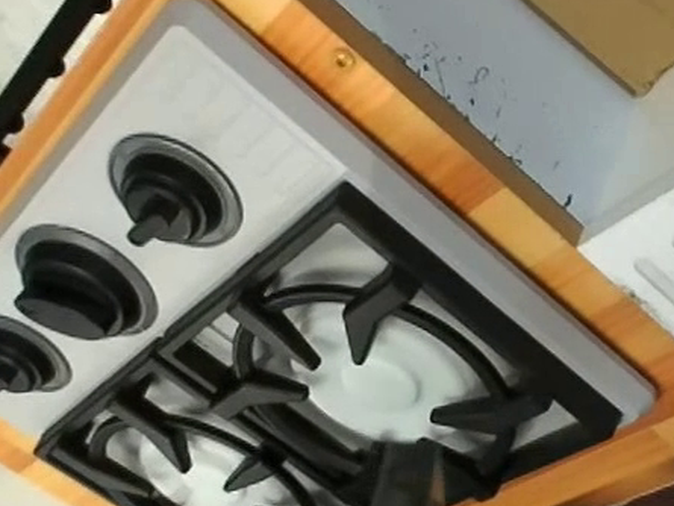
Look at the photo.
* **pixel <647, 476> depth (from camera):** 17.3 inches
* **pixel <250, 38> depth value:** 15.1 inches
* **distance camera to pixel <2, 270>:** 19.9 inches
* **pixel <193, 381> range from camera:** 19.6 inches
